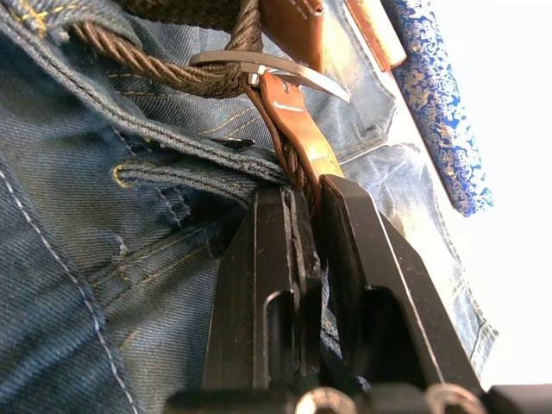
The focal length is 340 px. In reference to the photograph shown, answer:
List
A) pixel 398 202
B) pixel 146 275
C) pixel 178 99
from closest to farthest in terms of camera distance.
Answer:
pixel 146 275, pixel 178 99, pixel 398 202

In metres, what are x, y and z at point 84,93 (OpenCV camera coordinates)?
(-0.049, -0.028, 0.086)

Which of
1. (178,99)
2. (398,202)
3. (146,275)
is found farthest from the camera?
(398,202)

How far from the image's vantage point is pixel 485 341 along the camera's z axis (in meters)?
0.41

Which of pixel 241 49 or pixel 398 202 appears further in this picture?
pixel 398 202

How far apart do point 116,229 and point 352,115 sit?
278 mm

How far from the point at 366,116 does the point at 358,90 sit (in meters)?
0.04

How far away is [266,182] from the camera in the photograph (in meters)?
0.10

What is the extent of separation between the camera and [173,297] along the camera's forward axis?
93 mm

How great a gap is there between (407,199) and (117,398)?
35.6 cm

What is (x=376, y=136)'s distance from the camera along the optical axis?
1.079 ft

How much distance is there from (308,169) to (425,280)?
0.04m

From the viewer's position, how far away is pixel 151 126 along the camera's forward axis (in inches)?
3.51

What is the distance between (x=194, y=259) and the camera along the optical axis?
101 mm

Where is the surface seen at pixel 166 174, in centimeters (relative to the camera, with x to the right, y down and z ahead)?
(-3.0, -0.8, 9.3)

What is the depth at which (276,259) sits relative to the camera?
0.06 m

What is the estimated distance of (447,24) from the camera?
1.793 feet

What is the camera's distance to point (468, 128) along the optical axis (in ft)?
1.76

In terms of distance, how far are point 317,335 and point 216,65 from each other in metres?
0.08

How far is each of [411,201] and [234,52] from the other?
0.33 metres

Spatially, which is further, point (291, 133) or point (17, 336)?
point (291, 133)

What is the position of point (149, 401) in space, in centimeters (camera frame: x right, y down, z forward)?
(-3.0, 4.7, 7.9)
